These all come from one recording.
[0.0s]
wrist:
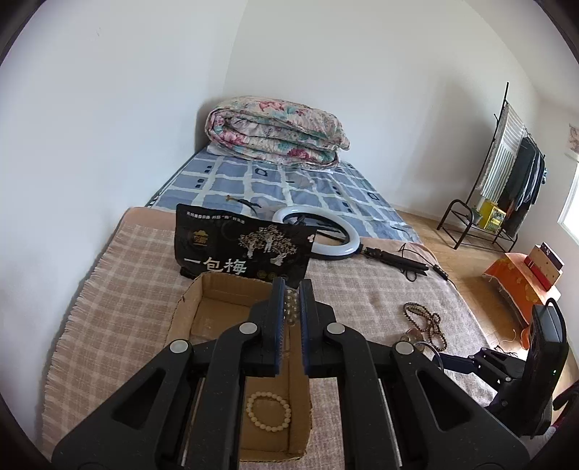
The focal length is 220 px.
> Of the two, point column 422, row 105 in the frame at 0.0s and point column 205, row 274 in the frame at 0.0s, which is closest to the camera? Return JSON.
{"estimate": "point column 205, row 274 in the frame at 0.0s"}
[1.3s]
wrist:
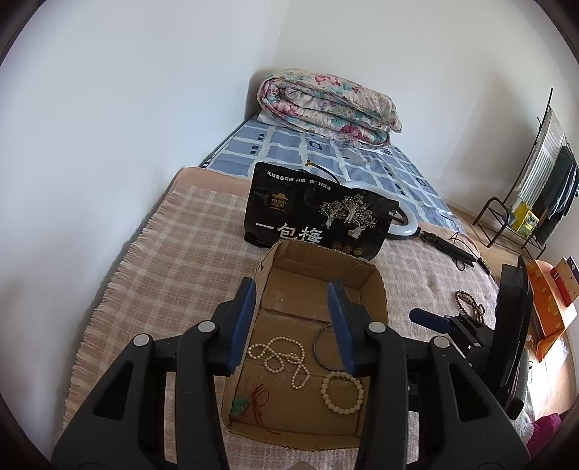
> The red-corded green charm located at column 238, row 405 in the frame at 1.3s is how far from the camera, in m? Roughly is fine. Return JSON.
{"estimate_m": 0.18}
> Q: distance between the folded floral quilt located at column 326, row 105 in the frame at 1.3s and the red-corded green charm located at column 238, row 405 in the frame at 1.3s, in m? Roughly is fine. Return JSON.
{"estimate_m": 1.11}
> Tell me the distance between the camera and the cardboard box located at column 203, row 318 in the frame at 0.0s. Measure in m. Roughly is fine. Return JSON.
{"estimate_m": 0.31}
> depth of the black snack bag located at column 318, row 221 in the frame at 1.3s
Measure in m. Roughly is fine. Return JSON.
{"estimate_m": 0.35}
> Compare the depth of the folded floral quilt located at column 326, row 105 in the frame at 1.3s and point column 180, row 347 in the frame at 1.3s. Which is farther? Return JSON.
{"estimate": "folded floral quilt located at column 326, row 105 in the frame at 1.3s"}
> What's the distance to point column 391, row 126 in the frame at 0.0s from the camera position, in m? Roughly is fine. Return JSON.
{"estimate_m": 1.51}
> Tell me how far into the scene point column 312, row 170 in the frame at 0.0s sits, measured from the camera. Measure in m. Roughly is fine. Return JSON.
{"estimate_m": 1.17}
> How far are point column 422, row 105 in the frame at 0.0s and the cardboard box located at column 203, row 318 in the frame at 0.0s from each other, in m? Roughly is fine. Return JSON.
{"estimate_m": 2.01}
